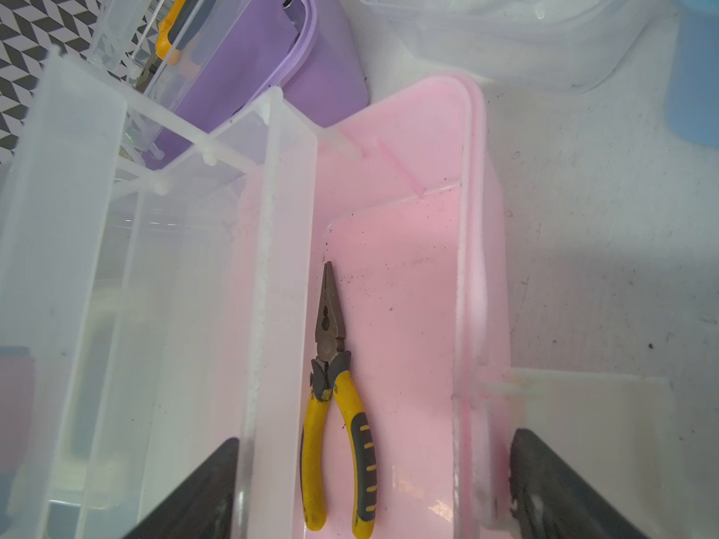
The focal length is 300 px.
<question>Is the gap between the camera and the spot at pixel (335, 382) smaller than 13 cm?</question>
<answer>No.</answer>
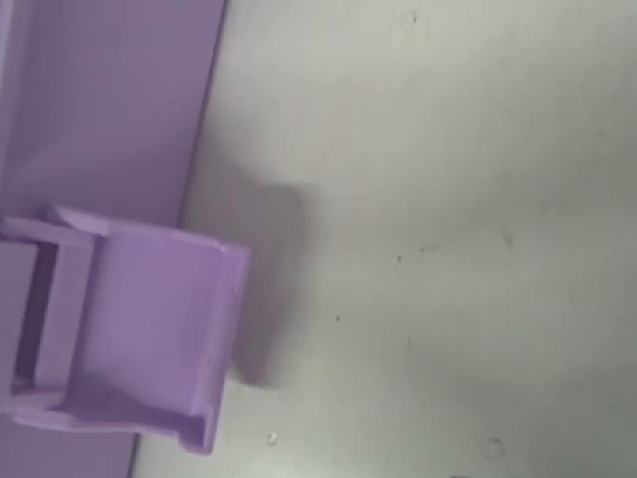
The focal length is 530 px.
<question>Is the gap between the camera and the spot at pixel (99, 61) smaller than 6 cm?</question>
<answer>No.</answer>
